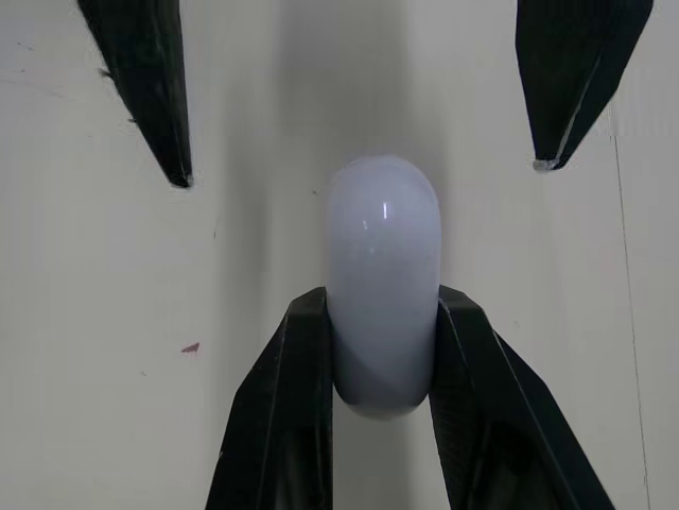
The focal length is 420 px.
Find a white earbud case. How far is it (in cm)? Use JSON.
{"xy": [381, 266], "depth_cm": 7.0}
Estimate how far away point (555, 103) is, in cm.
8.4
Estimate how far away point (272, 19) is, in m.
0.197
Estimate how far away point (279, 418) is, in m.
0.061
